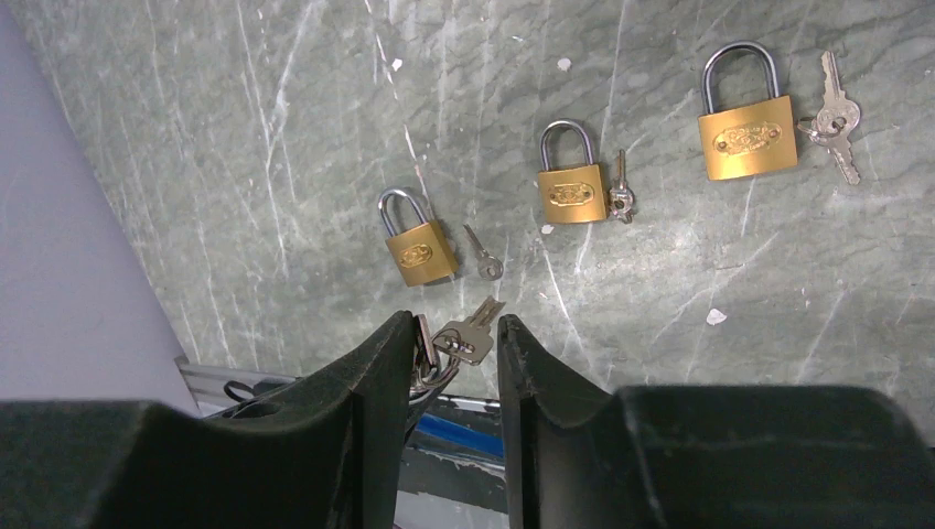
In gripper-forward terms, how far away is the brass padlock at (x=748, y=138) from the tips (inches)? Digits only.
3.9
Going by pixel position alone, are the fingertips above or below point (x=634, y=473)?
above
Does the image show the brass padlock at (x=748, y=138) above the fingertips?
yes
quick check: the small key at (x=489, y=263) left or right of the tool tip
right
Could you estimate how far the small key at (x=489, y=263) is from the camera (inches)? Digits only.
12.9
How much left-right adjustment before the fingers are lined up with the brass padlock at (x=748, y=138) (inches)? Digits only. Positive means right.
+5.0
